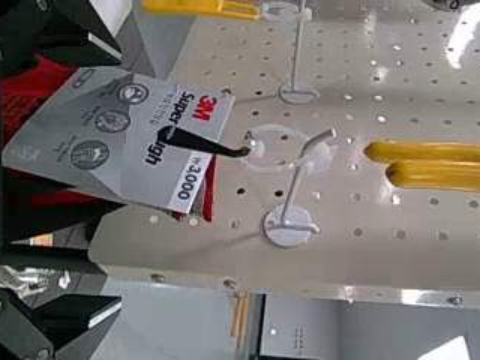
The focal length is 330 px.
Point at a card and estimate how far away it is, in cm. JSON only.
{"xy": [128, 138], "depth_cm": 15.3}
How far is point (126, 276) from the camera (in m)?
0.226
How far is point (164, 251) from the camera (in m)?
0.219
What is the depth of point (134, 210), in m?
0.238
